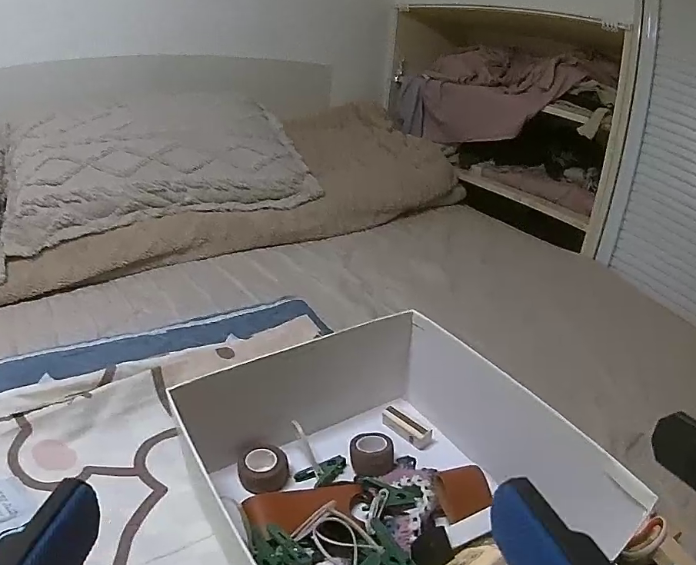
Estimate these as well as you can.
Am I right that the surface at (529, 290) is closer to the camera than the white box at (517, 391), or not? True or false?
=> false
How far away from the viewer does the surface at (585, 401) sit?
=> 602mm
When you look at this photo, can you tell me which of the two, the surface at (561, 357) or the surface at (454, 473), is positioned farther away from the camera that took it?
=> the surface at (561, 357)
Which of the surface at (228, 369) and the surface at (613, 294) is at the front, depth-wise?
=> the surface at (228, 369)
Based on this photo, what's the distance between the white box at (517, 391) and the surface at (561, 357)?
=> 378mm
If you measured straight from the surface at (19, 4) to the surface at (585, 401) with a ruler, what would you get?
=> 1377mm
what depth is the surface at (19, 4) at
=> 768mm
